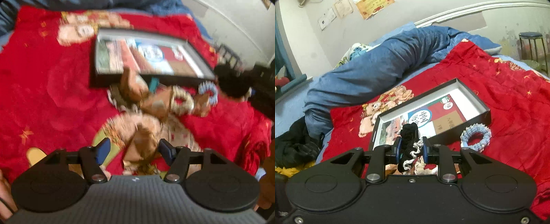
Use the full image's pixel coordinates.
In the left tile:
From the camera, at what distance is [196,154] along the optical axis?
0.285 ft

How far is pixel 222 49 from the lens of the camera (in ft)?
4.164

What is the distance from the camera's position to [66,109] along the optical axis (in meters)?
0.177

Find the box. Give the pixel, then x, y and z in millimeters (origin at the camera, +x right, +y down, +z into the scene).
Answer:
(106, 81), at (-51, -49, 214)

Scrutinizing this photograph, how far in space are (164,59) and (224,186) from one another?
1.104ft

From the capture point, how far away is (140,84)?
19.7cm

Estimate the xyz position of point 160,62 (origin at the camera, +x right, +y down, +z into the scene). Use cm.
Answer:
(6.2, -12.2, 31.5)

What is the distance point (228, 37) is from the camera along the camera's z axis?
3.903ft

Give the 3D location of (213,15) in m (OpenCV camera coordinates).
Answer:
(0.888, -1.080, 0.965)

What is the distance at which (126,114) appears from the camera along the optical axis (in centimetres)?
20.1

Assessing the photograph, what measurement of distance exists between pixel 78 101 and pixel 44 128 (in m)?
0.071

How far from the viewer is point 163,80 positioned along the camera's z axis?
0.246 m

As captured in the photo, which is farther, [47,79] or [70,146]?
[47,79]

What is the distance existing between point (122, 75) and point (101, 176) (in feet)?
0.567

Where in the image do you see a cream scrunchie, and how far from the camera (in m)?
(182, 103), 0.250 m

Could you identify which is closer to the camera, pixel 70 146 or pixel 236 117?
pixel 70 146

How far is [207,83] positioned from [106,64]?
9.80 inches

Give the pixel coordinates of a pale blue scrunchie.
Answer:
(208, 93)

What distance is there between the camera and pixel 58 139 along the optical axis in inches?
5.78

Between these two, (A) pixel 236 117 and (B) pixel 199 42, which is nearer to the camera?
(A) pixel 236 117
